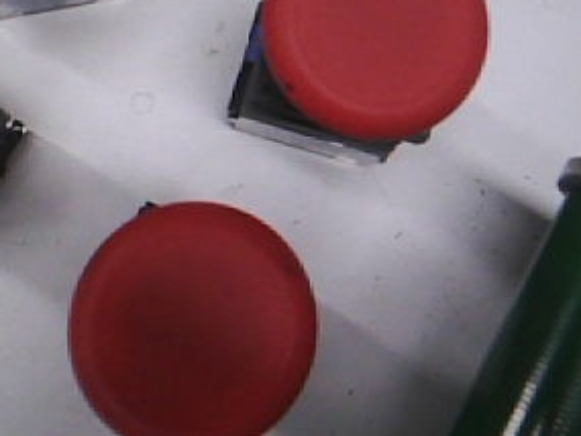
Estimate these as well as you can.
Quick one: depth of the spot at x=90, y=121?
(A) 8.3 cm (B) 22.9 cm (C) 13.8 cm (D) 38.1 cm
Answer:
(B) 22.9 cm
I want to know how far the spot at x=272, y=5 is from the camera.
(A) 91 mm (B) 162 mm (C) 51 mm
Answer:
(B) 162 mm
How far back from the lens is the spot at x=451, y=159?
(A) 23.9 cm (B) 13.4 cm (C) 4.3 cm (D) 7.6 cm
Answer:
(A) 23.9 cm
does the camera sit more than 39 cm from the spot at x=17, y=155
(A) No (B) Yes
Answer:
(A) No
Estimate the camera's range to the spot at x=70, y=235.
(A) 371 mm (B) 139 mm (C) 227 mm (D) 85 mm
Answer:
(C) 227 mm
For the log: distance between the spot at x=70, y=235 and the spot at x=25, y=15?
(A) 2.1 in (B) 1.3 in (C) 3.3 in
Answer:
(A) 2.1 in
